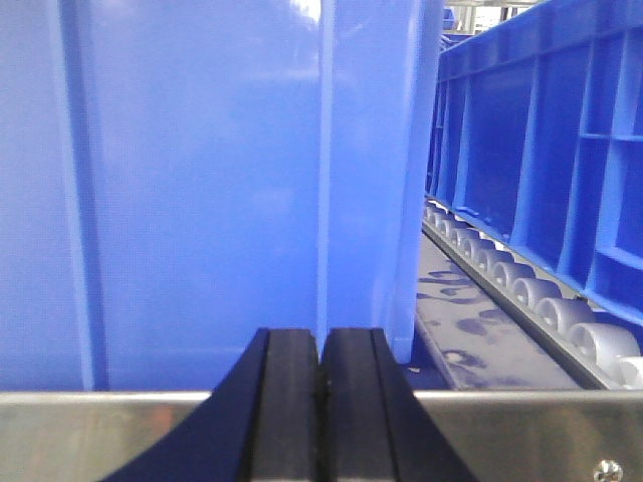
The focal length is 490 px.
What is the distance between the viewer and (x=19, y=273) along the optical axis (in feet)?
0.60

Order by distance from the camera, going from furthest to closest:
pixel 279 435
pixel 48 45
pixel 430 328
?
1. pixel 430 328
2. pixel 48 45
3. pixel 279 435

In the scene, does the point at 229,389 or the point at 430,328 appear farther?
the point at 430,328

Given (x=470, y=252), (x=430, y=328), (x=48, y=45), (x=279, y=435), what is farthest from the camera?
(x=470, y=252)

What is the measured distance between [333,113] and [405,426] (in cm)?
12.1

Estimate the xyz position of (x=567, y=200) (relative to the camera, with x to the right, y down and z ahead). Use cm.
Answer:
(14.7, -1.1, 28.7)

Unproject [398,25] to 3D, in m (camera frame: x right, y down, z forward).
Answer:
(0.030, -0.067, 0.171)

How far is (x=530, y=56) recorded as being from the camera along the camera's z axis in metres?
0.30

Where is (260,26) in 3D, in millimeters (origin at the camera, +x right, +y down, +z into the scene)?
(-17, -65, 167)

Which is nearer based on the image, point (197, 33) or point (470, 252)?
point (197, 33)

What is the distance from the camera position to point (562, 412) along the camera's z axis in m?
0.19

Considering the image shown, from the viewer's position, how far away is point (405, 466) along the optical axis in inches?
2.57

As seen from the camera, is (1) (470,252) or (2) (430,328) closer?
(2) (430,328)

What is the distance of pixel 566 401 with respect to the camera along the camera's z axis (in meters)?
0.19

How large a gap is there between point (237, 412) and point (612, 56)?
0.25 meters

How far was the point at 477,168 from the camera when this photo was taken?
0.45 meters

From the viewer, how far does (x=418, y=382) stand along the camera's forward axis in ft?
0.71

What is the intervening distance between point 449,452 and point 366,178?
0.12m

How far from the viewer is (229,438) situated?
0.07m

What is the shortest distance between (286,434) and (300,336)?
1.07 inches

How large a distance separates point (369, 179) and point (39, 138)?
11.5cm

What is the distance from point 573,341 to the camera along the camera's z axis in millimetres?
257
